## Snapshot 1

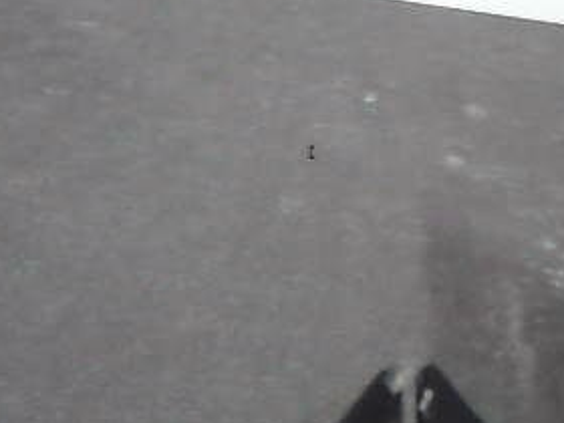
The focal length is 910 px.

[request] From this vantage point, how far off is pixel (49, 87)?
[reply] approx. 0.521 m
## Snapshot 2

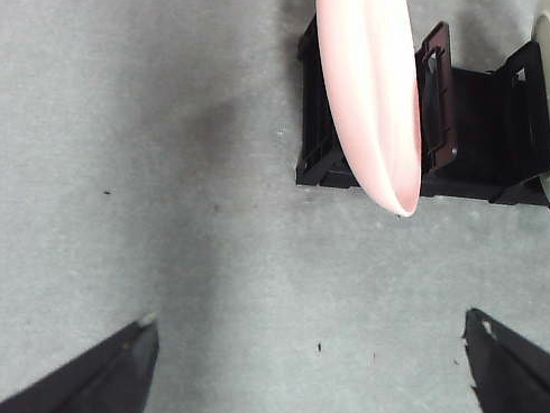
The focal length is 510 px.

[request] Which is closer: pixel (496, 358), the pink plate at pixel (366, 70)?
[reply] pixel (496, 358)
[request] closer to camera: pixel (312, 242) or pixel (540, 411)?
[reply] pixel (540, 411)
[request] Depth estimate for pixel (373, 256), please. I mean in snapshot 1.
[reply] approx. 0.399 m
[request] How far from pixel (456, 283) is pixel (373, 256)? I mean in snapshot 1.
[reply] approx. 0.038 m
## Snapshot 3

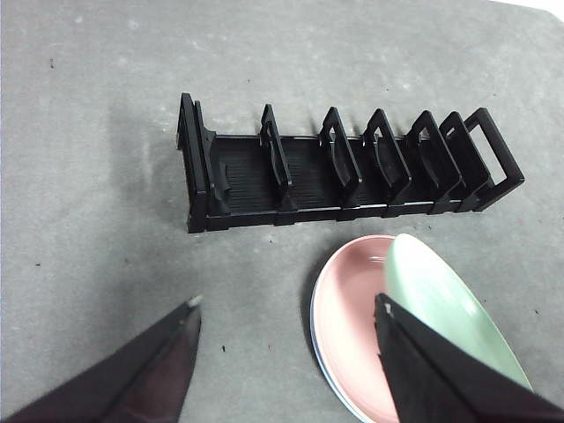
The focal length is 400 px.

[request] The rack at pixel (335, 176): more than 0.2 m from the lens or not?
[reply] yes
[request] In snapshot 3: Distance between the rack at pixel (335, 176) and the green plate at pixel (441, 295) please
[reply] approx. 0.178 m
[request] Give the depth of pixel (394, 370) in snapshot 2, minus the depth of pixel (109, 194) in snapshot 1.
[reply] -0.059 m
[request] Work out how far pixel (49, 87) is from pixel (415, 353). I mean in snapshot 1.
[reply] approx. 0.277 m
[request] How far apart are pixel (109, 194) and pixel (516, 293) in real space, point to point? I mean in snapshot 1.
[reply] approx. 0.188 m
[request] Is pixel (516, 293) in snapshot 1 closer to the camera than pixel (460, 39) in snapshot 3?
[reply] yes
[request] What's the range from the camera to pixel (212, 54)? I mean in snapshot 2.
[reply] approx. 0.397 m
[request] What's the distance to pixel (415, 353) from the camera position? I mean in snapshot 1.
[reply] approx. 0.345 m
